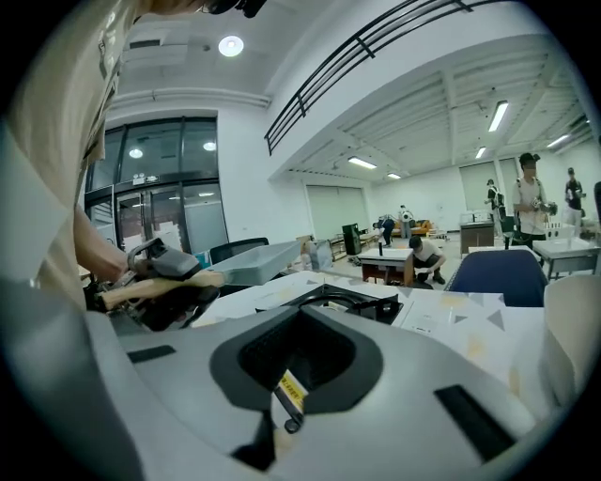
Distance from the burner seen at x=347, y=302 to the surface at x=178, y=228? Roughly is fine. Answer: about 3.53 m
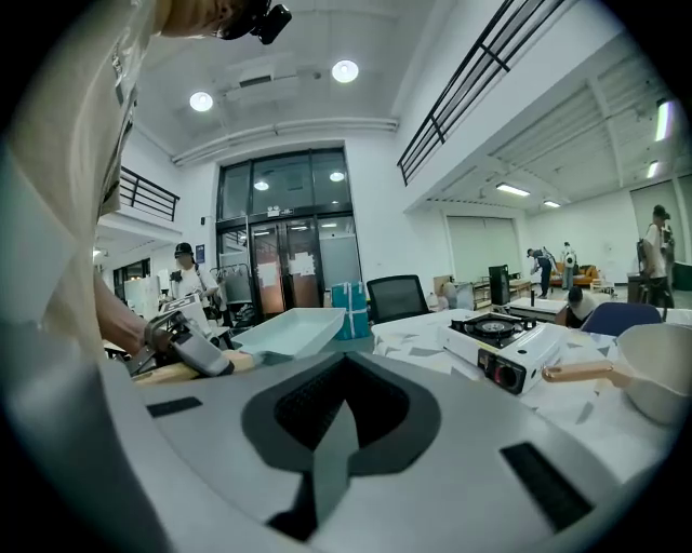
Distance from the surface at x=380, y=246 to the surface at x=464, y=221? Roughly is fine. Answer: about 2.52 m
